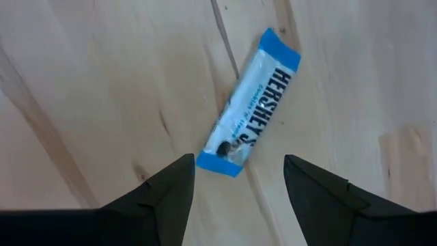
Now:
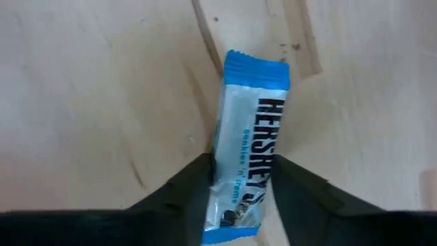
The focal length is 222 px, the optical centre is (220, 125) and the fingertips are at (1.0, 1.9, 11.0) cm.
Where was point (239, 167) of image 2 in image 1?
[246, 109]
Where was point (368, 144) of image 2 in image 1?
[337, 110]
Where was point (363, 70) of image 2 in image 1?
[331, 51]
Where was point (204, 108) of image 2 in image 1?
[216, 84]
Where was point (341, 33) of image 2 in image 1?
[314, 23]
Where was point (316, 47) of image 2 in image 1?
[297, 32]
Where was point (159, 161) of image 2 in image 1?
[182, 114]
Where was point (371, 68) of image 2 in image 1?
[337, 51]
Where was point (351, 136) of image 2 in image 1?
[325, 102]
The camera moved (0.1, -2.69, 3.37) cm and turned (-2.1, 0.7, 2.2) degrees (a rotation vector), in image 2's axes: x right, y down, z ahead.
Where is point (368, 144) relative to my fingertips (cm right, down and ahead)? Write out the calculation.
In image 1: (337, 110)
Lens distortion: small
Without the rotation = (337, 110) rotated by (2.1, -0.7, -2.2) degrees = (333, 98)
Shift in y = 98 - 144 = -46 px
Pixels from centre = 98 - 125 = -27 px
Depth = (focal length * move down - pixels from centre * move ahead) / shift = (222 * (-2.69) - (-27) * 3.37) / (-46) = (-597.18 - (-90.99)) / (-46) = -506.19 / (-46) = 11.0 cm
Right of the camera = (x - centre x) * depth / focal length = (368 - 220) * 11.0 / 222 = 7.3 cm
Down from the camera = (y - centre y) * depth / focal length = (144 - 125) * 11.0 / 222 = 0.9 cm
Offset = (right, down, depth) - fingertips = (7.3, 0.9, 11.0) - (1.0, 1.9, 11.0) = (6.3, -1.0, 0.0) cm
Between the fingers? no
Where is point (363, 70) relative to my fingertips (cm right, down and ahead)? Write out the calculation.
In image 1: (331, 51)
Lens distortion: small
Without the rotation = (331, 51) rotated by (2.1, -0.7, -2.2) degrees = (326, 38)
Shift in x = 326 - 363 = -37 px
Pixels from centre = 326 - 220 = 106 px
Depth = (focal length * move right - pixels from centre * move ahead) / shift = (222 * 0.1 - 106 * 3.37) / (-37) = (22.2 - 357.22) / (-37) = -335.02 / (-37) = 9.1 cm
Right of the camera = (x - centre x) * depth / focal length = (363 - 220) * 9.1 / 222 = 5.9 cm
Down from the camera = (y - centre y) * depth / focal length = (70 - 125) * 9.1 / 222 = -2.3 cm
Offset = (right, down, depth) - fingertips = (5.9, -2.3, 9.1) - (1.0, 1.9, 11.0) = (4.9, -4.2, -1.9) cm
Between the fingers? no
